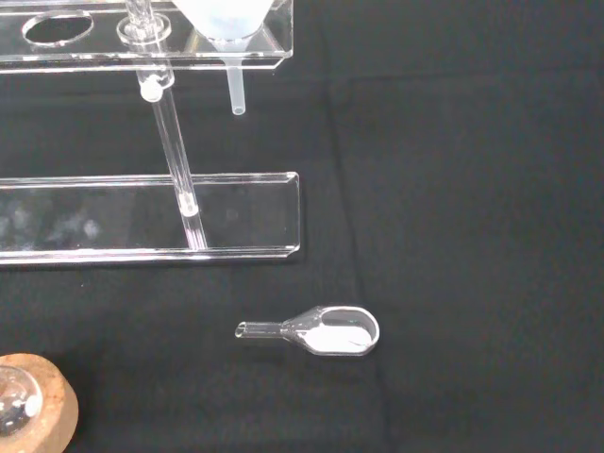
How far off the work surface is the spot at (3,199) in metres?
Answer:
0.000 m.
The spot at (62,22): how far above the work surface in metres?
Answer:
0.184 m.
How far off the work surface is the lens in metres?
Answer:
0.382 m.
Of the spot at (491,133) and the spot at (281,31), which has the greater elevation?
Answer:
The spot at (281,31).
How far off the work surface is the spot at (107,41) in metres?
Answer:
0.184 m.
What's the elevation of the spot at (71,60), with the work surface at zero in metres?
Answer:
0.182 m.
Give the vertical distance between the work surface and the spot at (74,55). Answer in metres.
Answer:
0.183 m.
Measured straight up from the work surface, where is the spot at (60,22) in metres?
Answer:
0.184 m.
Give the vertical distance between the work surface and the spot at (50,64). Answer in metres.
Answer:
0.180 m.
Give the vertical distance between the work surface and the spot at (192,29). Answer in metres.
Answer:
0.187 m.
